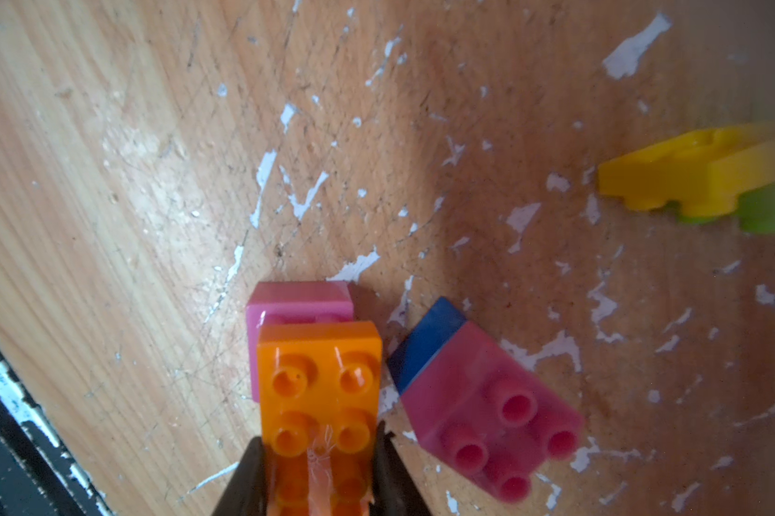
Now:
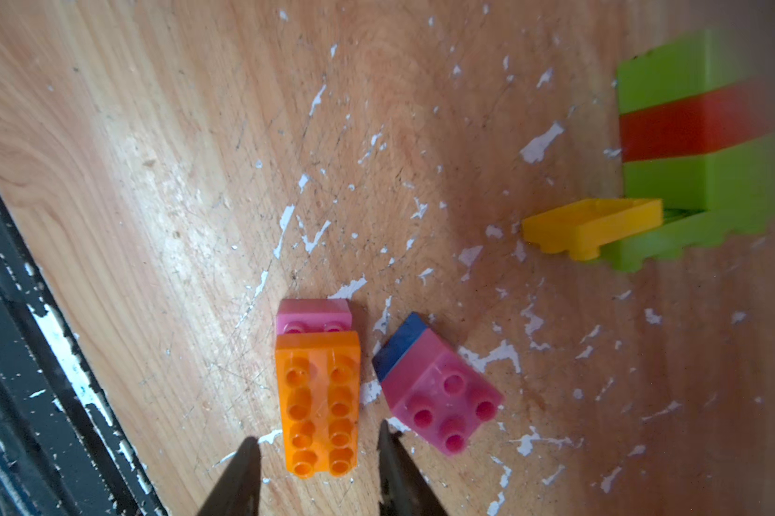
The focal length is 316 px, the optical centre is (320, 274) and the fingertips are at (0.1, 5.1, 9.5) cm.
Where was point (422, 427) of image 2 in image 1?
[468, 468]
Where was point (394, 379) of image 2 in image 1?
[421, 390]
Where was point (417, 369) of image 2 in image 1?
[453, 376]
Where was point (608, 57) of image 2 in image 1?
out of view
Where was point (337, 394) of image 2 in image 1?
[348, 413]
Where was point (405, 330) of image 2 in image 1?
[432, 322]
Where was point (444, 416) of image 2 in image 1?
[493, 447]
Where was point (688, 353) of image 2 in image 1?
out of view
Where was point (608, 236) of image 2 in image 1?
[751, 179]
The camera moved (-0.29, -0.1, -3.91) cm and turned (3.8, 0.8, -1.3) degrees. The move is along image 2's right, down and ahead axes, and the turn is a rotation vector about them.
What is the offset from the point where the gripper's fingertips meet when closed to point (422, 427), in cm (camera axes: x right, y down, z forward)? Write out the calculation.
Match in image 1: (468, 468)
Lens distortion: small
Without the rotation = (468, 468) rotated by (-3.8, -0.8, 1.3) degrees = (464, 500)
Parallax in y = 500 - 427 = 73 px
Pixels from centre = 500 - 274 = 226 px
Depth = (focal length * move down - pixels from centre * move ahead) / parallax = (316 * (-0.1) - 226 * (-3.91)) / 73 = (-31.6 - (-883.66)) / 73 = 852.06 / 73 = 11.7 cm
Right of the camera ≈ 3.8 cm
Down from the camera ≈ 5.3 cm
Offset = (right, down, depth) - fingertips = (3.8, 5.3, 11.7) - (0.1, 5.1, 9.5) = (3.7, 0.2, 2.2) cm
Between the fingers? no
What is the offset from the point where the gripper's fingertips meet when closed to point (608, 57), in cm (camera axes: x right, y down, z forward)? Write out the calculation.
Match in image 1: out of view, so can't triangulate
Depth by eye ≈ 13.3 cm
Right of the camera ≈ 12.2 cm
Down from the camera ≈ -8.5 cm
Offset = (right, down, depth) - fingertips = (12.2, -8.5, 13.3) - (0.1, 5.1, 9.5) = (12.1, -13.6, 3.8) cm
Between the fingers? no
